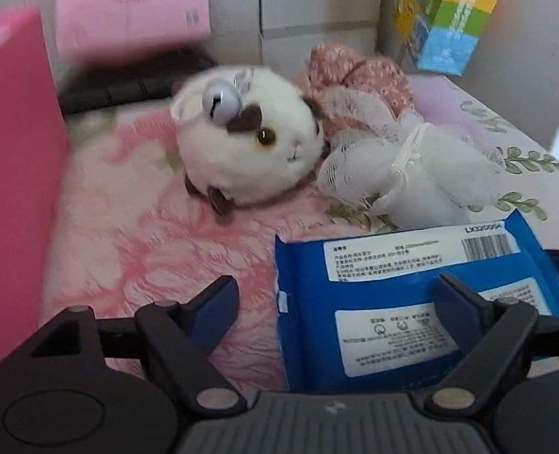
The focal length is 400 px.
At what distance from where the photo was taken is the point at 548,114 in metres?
0.543

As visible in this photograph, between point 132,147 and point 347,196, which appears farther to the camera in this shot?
point 132,147

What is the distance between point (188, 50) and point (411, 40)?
45.8 cm

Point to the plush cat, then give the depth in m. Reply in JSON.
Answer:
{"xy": [248, 137], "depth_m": 0.185}

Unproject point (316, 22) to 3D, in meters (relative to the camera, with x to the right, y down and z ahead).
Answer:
(0.087, -0.530, 0.949)

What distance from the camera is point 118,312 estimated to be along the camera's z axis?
0.567 feet

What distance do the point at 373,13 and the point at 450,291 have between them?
1066mm

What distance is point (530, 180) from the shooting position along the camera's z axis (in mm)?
239

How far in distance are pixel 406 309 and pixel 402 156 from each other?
0.235 ft

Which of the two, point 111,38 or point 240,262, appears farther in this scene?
point 111,38

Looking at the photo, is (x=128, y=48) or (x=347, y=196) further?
(x=128, y=48)

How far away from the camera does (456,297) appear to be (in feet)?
0.388

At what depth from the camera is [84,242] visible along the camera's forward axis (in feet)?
0.673

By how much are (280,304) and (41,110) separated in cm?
19.6

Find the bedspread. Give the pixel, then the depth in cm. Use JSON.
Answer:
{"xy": [140, 245], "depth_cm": 20.4}

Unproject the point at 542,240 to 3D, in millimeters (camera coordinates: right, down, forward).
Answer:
(149, 11, 195)

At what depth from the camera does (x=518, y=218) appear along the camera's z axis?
0.166 meters

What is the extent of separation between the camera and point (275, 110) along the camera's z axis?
19.0cm

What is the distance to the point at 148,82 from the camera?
2.293 feet
